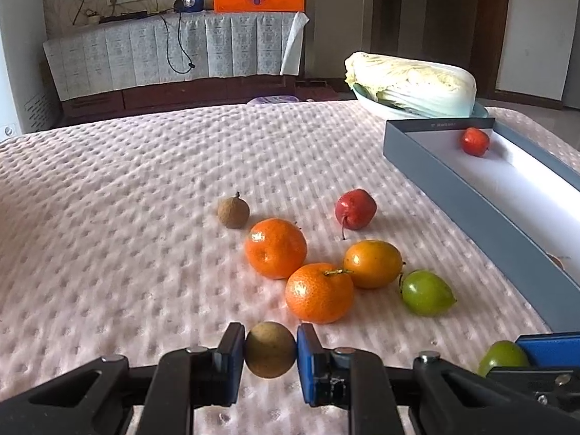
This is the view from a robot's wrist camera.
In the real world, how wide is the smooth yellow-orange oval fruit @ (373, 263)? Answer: 4.1 centimeters
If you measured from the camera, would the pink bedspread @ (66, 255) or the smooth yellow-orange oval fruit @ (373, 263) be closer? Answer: the smooth yellow-orange oval fruit
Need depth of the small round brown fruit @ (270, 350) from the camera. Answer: 14.0 centimeters
